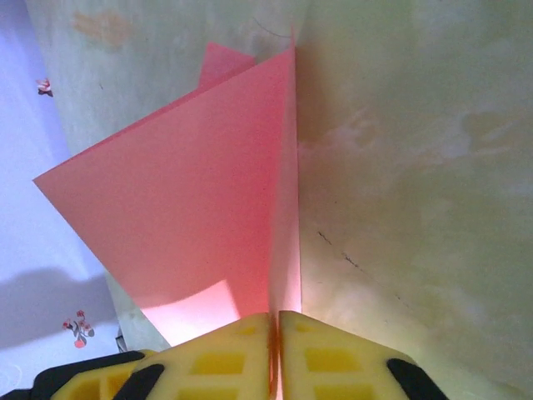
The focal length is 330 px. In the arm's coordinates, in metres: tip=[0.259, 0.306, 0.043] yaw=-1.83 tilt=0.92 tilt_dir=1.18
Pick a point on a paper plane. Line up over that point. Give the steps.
Paper plane: at (191, 208)
Going straight down, the gripper lands at: (344, 288)
Offset right in the image ~ -0.062 m
Offset up in the image ~ 0.018 m
Image right, in the arm's axes = (cos(yaw), sin(yaw)) = (cos(-1.83), sin(-1.83)) = (-0.256, -0.967)
Image up, in the arm's axes = (-sin(yaw), cos(yaw)) = (0.967, -0.256)
Move = offset right * image right + offset up * image up = -0.062 * (-0.256, -0.967) + 0.018 * (0.967, -0.256) = (0.033, 0.055) m
Target = tip + move = (0.259, 0.306) + (0.033, 0.055) = (0.292, 0.361) m
Length of the move = sqrt(0.033**2 + 0.055**2) = 0.064 m
Already lined up (within 0.02 m)? 0.064 >= 0.02, so no
